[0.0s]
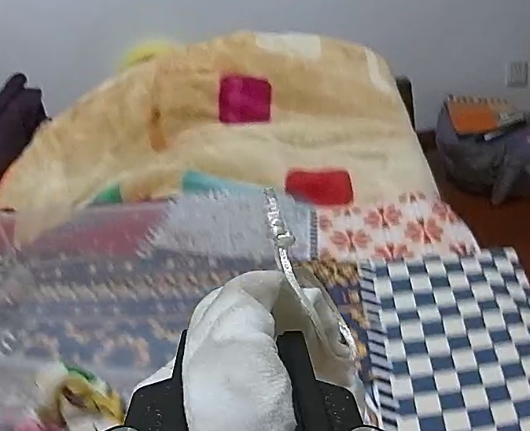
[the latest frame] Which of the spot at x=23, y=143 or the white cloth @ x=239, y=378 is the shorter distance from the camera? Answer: white cloth @ x=239, y=378
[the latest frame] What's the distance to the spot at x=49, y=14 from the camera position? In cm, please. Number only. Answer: 146.3
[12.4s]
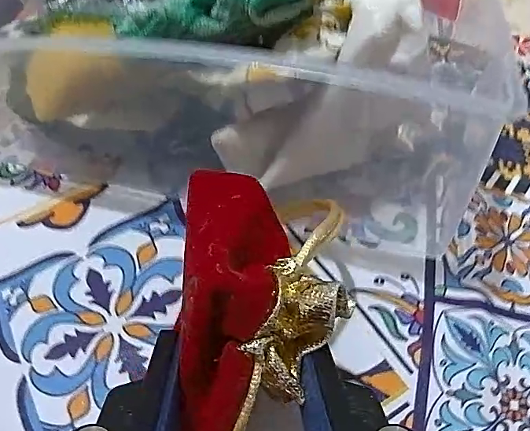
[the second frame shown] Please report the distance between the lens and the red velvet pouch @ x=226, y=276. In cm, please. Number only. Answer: 10.6
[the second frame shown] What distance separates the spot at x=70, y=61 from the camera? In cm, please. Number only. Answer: 15.0
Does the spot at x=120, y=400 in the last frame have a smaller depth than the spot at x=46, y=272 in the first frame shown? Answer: Yes.
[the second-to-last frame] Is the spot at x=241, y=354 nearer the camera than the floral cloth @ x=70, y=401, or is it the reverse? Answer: spot at x=241, y=354
